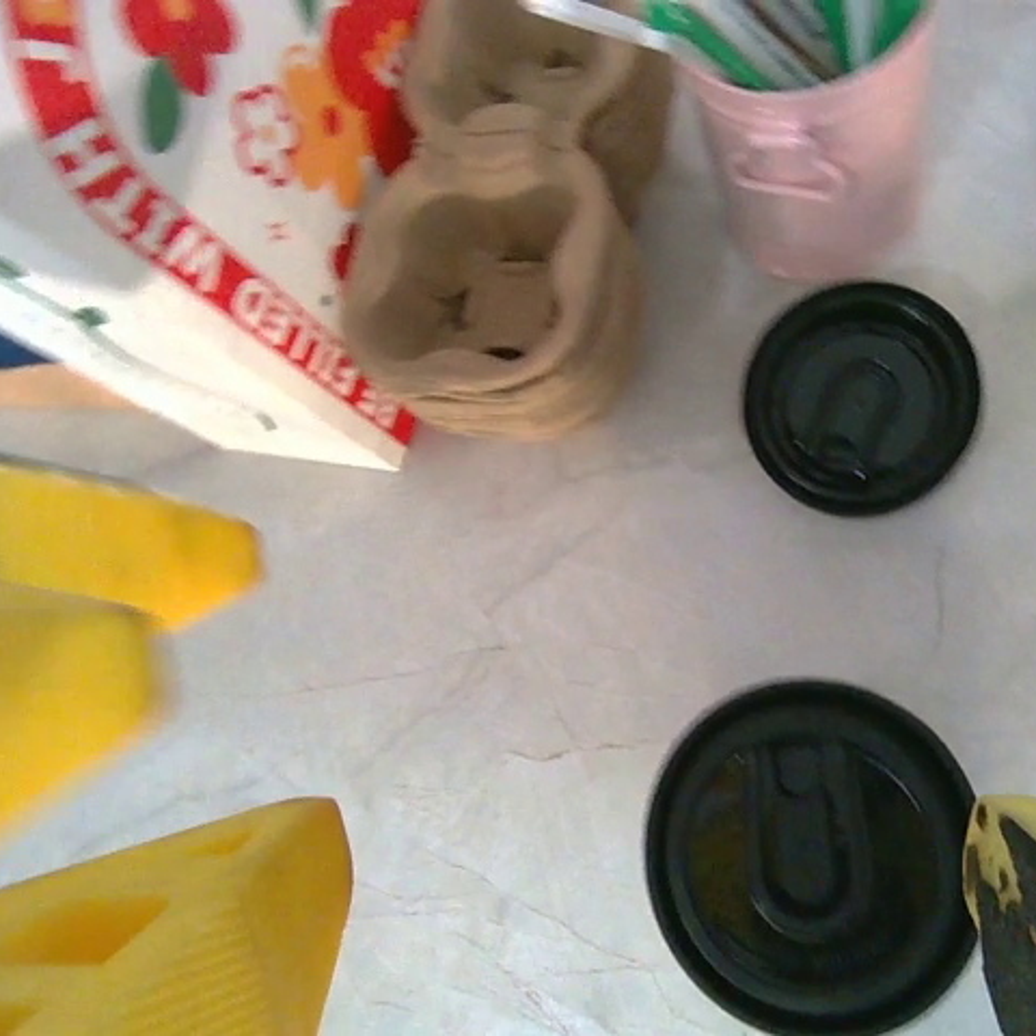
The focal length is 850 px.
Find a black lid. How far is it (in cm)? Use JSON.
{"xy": [860, 398], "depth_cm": 33.9}
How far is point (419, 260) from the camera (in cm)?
35.0
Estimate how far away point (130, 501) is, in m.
0.189
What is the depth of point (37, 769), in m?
0.093
